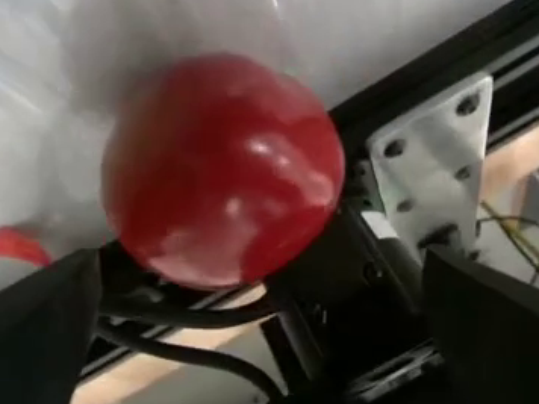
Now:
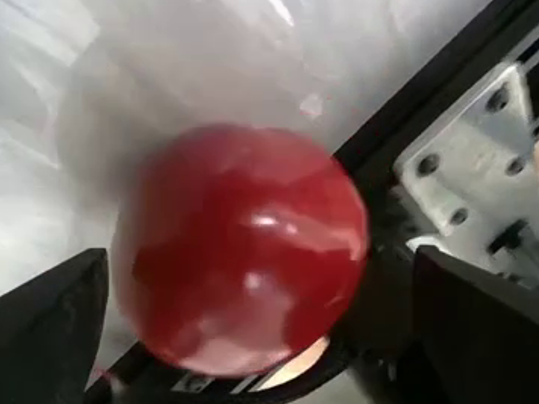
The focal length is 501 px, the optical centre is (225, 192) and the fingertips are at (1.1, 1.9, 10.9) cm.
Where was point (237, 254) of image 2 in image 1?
[228, 174]
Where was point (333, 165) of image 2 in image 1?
[326, 118]
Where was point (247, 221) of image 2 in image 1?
[245, 145]
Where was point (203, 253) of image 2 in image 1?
[197, 167]
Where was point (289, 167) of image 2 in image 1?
[291, 106]
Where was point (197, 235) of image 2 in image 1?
[196, 149]
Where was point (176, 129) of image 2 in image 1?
[187, 52]
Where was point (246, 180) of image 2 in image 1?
[251, 108]
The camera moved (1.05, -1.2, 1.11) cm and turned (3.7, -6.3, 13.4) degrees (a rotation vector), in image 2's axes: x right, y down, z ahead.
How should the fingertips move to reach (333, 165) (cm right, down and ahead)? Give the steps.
Match in image 1: (326, 118)
Lens distortion: small
Corrected for the turn = (326, 118) rotated by (-3.7, 6.3, -13.4) degrees = (366, 121)
Disparity in y = 121 - 165 = -44 px
Pixels from centre = 121 - 192 = -71 px
Depth = (focal length * move down - pixels from centre * move ahead) / disparity = (501 * (-1.2) - (-71) * 1.11) / (-44) = (-601.2 - (-78.81)) / (-44) = -522.39 / (-44) = 11.9 cm
Right of the camera = (x - centre x) * depth / focal length = (333 - 225) * 11.9 / 501 = 2.6 cm
Down from the camera = (y - centre y) * depth / focal length = (165 - 192) * 11.9 / 501 = -0.6 cm
Offset = (right, down, depth) - fingertips = (2.6, -0.6, 11.9) - (1.1, 1.9, 10.9) = (1.5, -2.5, 1.0) cm
Would the fingertips close on that exact spot? no
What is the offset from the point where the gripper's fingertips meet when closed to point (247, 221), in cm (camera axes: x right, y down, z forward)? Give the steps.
Match in image 1: (245, 145)
Lens distortion: small
Corrected for the turn = (245, 145) rotated by (-3.7, 6.3, -13.4) degrees = (292, 167)
Disparity in y = 167 - 221 = -54 px
Pixels from centre = 167 - 192 = -25 px
Depth = (focal length * move down - pixels from centre * move ahead) / disparity = (501 * (-1.2) - (-25) * 1.11) / (-54) = (-601.2 - (-27.75)) / (-54) = -573.45 / (-54) = 10.6 cm
Right of the camera = (x - centre x) * depth / focal length = (247 - 225) * 10.6 / 501 = 0.5 cm
Down from the camera = (y - centre y) * depth / focal length = (221 - 192) * 10.6 / 501 = 0.6 cm
Offset = (right, down, depth) - fingertips = (0.5, 0.6, 10.6) - (1.1, 1.9, 10.9) = (-0.6, -1.3, -0.3) cm
Would the fingertips close on that exact spot? maybe
